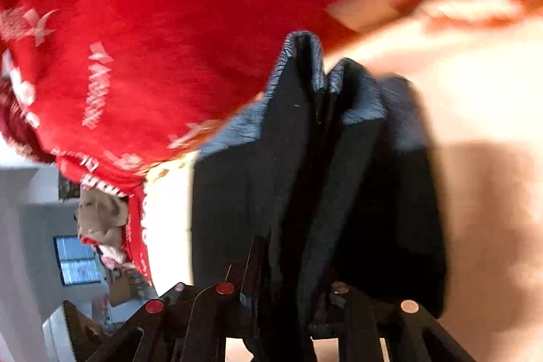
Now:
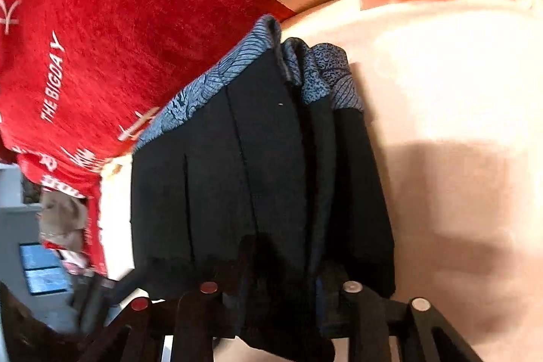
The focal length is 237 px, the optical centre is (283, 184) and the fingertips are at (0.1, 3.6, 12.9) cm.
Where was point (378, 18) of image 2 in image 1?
[438, 42]
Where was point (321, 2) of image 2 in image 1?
[383, 23]
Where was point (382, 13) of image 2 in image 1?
[442, 38]
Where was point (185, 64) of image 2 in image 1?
[242, 80]
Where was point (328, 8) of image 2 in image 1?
[390, 29]
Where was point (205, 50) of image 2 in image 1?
[266, 68]
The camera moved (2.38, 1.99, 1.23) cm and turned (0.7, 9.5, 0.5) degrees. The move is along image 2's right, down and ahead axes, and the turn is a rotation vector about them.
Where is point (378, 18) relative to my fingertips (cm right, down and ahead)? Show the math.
Same point in image 1: (438, 42)
Lens distortion: too large to triangulate
Depth: about 14.0 cm
Right of the camera: about 7.4 cm
Down from the camera: about -13.0 cm
From the fingertips = (right, down, depth) - fingertips = (7.4, -13.0, 14.0) - (0.1, 3.6, 12.9) = (7.3, -16.6, 1.1) cm
Between the fingers? no
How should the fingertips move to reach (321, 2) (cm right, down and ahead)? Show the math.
Same point in image 1: (383, 23)
Lens distortion: too large to triangulate
Depth: about 15.6 cm
Right of the camera: about 3.2 cm
Down from the camera: about -15.7 cm
From the fingertips = (right, down, depth) - fingertips = (3.2, -15.7, 15.6) - (0.1, 3.6, 12.9) = (3.1, -19.3, 2.7) cm
Between the fingers? no
